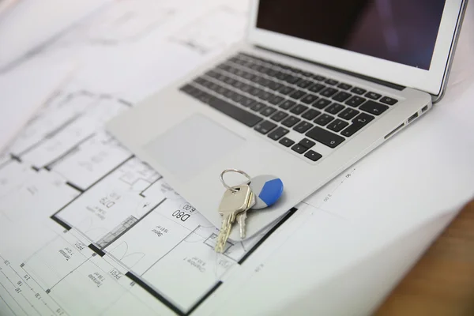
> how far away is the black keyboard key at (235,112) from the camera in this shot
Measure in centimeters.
approx. 61.1 cm
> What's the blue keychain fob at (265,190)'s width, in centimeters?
approx. 3.0 cm
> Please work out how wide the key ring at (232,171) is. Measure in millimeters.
approx. 24 mm
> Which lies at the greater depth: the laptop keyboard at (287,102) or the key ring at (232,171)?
the laptop keyboard
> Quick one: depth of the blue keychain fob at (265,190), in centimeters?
approx. 47.5 cm
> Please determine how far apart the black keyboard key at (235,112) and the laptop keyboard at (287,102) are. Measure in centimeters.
approx. 6.3 cm
